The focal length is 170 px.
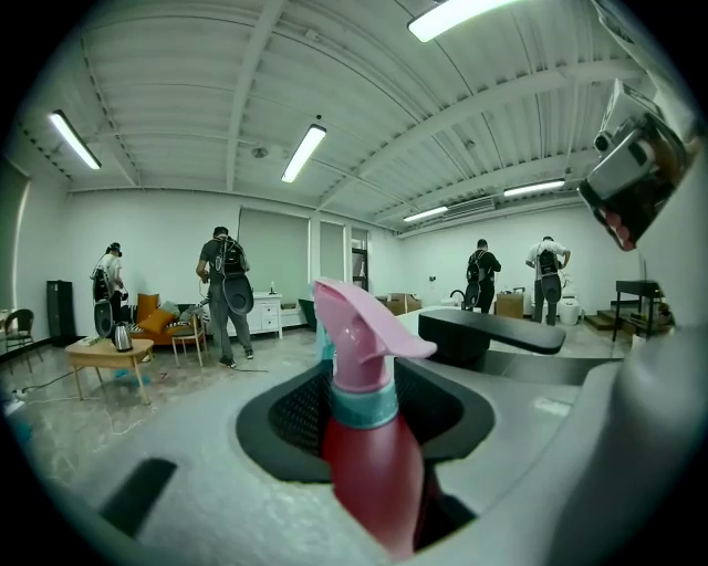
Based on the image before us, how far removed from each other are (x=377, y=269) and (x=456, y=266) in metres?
2.324

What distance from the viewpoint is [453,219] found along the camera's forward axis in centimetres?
406.8

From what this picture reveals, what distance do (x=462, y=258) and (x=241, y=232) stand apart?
18.095 ft

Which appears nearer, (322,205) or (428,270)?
(322,205)

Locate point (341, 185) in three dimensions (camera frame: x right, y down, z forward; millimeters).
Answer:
(-316, -1857, 2928)

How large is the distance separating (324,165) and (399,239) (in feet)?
13.173

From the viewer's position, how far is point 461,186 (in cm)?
276.5

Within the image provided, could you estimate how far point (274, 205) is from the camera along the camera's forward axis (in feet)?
10.906

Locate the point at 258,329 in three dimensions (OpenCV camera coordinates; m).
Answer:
(-1.709, 0.829, 2.569)

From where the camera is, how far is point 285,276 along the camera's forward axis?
3564 millimetres

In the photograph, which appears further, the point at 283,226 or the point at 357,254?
the point at 357,254

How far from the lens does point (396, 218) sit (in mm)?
4723

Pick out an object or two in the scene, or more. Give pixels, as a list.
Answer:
- red plastic spray bottle [371,463]

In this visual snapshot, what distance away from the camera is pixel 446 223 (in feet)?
13.999

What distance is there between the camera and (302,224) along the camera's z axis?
3.800m

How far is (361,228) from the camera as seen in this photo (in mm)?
4792

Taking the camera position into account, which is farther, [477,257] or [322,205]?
[322,205]

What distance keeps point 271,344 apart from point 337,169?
2983 millimetres
